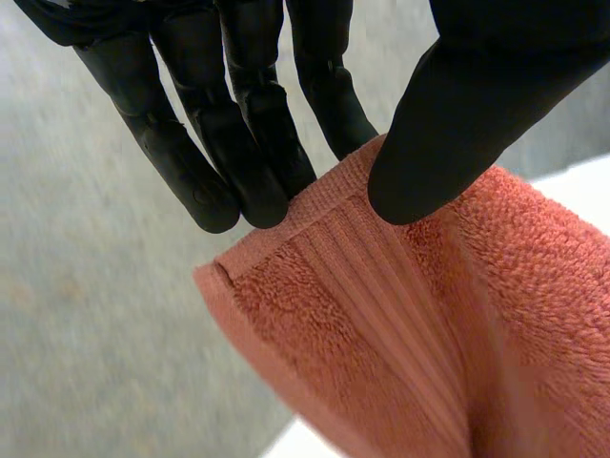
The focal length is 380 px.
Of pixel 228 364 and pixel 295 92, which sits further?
pixel 295 92

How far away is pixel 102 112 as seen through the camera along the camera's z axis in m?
0.608

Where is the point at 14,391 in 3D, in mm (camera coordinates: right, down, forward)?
(-395, 216, 503)

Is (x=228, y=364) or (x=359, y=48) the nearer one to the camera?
(x=228, y=364)

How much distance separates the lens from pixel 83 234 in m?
0.570

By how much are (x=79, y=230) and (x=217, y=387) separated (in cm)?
33.1

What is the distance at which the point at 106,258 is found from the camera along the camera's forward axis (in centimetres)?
57.7

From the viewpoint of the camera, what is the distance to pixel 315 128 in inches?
30.73

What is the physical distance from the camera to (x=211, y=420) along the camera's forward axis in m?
0.601

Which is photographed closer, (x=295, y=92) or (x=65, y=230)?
(x=65, y=230)

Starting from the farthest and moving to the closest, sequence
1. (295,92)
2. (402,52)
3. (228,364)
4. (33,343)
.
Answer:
(402,52) > (295,92) > (228,364) > (33,343)

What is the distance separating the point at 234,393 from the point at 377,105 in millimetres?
675

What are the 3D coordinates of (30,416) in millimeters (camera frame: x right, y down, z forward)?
(-375, 252, 507)

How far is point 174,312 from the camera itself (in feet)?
1.984

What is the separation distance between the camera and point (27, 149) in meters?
0.558

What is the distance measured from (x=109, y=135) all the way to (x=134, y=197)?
111 mm

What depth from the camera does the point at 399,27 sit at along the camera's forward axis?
93.8cm

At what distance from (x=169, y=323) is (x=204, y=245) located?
13.9 cm

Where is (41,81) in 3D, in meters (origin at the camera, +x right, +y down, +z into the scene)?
(-0.413, -0.235, 0.578)

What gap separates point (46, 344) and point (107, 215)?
0.204m

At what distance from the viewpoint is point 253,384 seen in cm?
64.0

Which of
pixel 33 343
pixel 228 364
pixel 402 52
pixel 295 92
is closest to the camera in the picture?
pixel 33 343

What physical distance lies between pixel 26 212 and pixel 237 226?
12.48 inches
